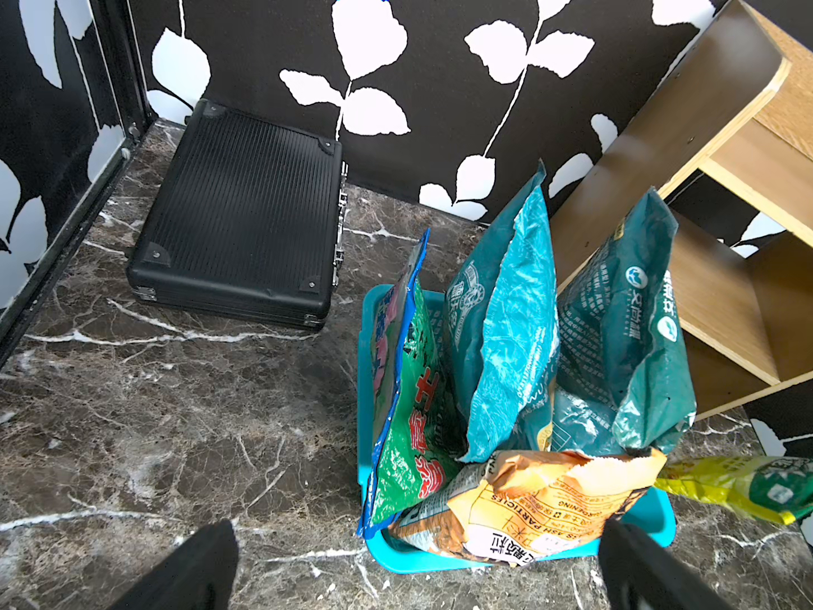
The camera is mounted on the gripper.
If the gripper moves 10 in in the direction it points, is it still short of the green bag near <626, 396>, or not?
No
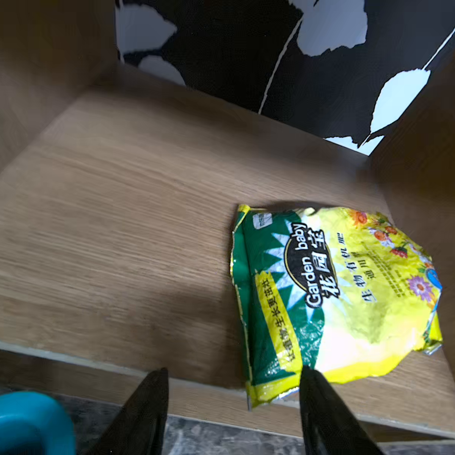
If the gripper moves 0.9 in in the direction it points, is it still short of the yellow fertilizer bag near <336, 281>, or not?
Yes
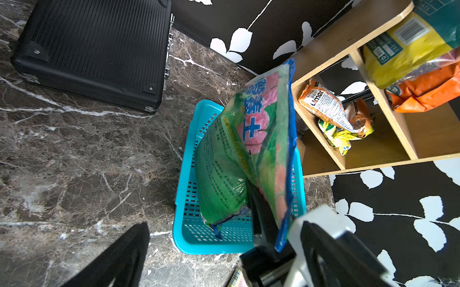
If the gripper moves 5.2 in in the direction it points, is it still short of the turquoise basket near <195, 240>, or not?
No
